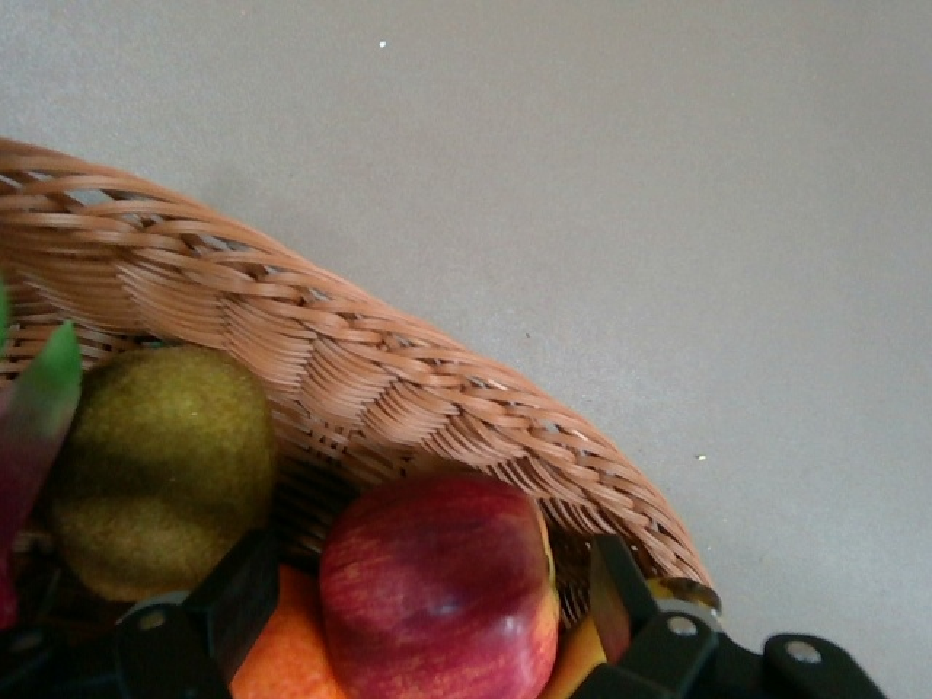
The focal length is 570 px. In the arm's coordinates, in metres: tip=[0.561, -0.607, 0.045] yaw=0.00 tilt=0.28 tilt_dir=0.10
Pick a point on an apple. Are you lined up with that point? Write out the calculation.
Apple: at (441, 605)
Going straight down, the gripper lands at: (434, 569)
Offset right in the image ≈ -0.005 m
Offset up in the image ≈ 0.004 m
Image right, in the arm's axes = (cos(yaw), sin(yaw)) = (cos(0.00), sin(0.00)) = (1.000, 0.000)
Image up, in the arm's axes = (-sin(yaw), cos(yaw)) = (0.000, 1.000)
Move = offset right × image right + offset up × image up = -0.005 × (1.000, 0.000) + 0.004 × (0.000, 1.000) = (-0.005, 0.004) m
Target = tip + move = (0.561, -0.607) + (-0.005, 0.004) = (0.556, -0.603) m
Distance to move = √((-0.005)² + 0.004²) = 0.006 m
Lined up (within 0.02 m)? 0.006 < 0.02, so yes
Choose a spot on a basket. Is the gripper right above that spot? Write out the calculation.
Basket: at (380, 399)
Going straight down, the gripper lands at: (434, 569)
Offset right in the image ≈ -0.014 m
Offset up in the image ≈ 0.049 m
Image right, in the arm's axes = (cos(yaw), sin(yaw)) = (cos(0.00), sin(0.00)) = (1.000, 0.000)
Image up, in the arm's axes = (-sin(yaw), cos(yaw)) = (0.000, 1.000)
Move = offset right × image right + offset up × image up = -0.014 × (1.000, 0.000) + 0.049 × (0.000, 1.000) = (-0.014, 0.049) m
Target = tip + move = (0.561, -0.607) + (-0.014, 0.049) = (0.547, -0.558) m
Distance to move = √((-0.014)² + 0.049²) = 0.051 m
Lined up (within 0.02 m)? 0.051 ≥ 0.02, so no
